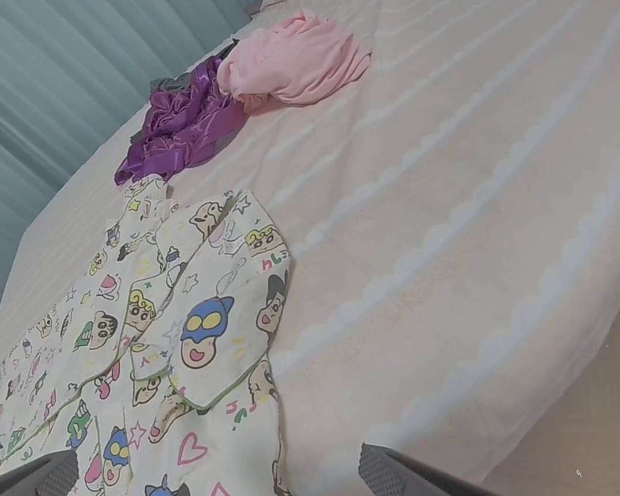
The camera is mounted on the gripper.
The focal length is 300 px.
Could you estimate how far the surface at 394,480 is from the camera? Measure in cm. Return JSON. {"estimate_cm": 7.1}
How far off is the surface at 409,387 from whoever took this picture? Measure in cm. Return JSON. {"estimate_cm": 16.4}
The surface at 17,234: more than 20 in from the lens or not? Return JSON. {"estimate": true}
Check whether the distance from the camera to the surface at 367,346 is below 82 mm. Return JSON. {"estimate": false}
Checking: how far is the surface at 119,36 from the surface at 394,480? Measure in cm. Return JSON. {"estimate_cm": 176.6}
